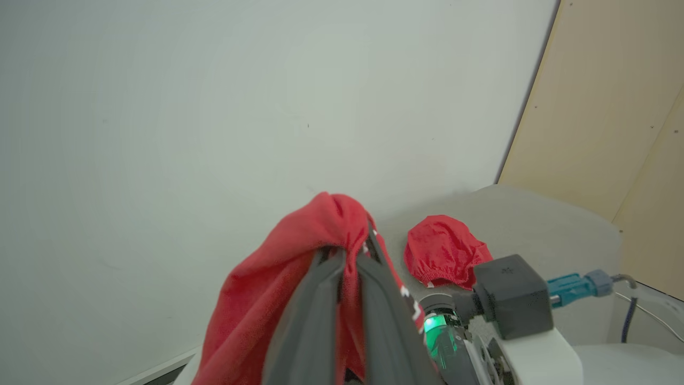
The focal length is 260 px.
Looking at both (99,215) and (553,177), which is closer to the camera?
(99,215)

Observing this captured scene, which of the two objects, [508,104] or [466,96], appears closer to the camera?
[466,96]

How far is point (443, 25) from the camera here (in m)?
0.787

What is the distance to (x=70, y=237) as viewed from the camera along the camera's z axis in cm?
39.9

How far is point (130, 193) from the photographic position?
1.430 ft

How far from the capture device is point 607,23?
3.054 ft

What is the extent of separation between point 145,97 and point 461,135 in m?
1.111

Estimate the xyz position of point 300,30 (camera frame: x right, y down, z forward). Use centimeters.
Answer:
(-8.5, -35.4, 52.1)

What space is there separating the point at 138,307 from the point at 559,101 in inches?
66.41

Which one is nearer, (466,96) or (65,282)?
(65,282)

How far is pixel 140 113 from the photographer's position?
1.329 ft

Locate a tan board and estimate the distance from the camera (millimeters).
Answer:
(614, 133), 963 millimeters

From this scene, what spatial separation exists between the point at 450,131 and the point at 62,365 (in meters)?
1.285

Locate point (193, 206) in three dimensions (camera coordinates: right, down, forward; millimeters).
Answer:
(-295, 3, 513)

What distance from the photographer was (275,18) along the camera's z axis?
1.583ft

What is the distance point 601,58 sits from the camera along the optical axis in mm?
986

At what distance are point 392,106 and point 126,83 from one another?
24.98 inches

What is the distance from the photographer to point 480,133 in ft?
4.086
